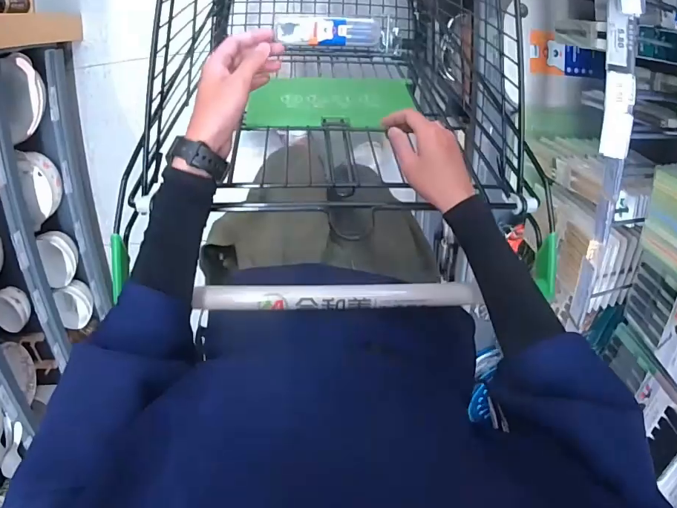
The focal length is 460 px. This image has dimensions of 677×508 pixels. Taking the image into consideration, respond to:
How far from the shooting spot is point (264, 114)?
0.65 metres

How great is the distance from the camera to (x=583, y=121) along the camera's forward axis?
3.117 feet

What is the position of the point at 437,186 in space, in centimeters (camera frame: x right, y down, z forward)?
(10.1, -6.9, 45.7)

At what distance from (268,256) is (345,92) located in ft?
0.96

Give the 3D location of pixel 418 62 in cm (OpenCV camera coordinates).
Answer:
(17.1, -40.5, 90.3)

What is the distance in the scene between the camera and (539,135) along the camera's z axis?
93.4cm

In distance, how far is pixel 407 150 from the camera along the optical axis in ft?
1.58

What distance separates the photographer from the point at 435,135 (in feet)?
1.52

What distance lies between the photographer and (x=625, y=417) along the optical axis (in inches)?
12.66

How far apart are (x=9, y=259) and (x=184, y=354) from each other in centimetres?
97.3

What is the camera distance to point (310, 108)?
67.0 centimetres

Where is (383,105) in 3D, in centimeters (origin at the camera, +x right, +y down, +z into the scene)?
(7.2, -23.5, 69.6)

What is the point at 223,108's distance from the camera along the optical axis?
0.40 m

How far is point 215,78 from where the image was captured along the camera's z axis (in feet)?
1.35
